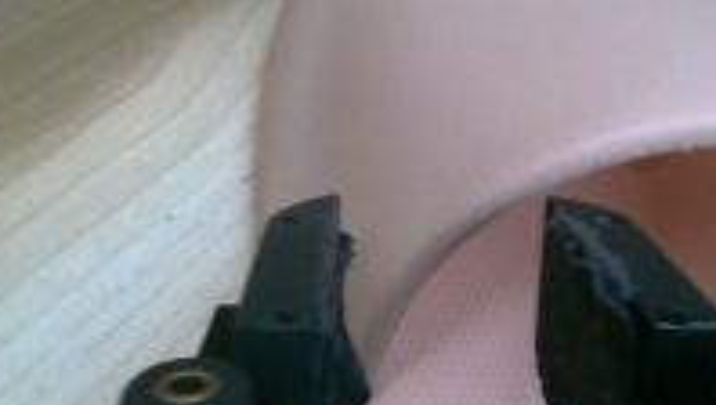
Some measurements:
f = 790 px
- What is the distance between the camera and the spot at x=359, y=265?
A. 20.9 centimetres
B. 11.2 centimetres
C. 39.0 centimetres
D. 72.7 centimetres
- B
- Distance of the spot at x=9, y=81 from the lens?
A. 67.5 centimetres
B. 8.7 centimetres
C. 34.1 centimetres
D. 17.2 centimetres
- D
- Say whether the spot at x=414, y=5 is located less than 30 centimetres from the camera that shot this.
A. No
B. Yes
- B
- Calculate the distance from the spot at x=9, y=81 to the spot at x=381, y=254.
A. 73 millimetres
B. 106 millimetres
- B
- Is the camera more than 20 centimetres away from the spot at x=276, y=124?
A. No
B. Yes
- A
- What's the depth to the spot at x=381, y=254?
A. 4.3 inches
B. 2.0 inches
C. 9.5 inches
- A
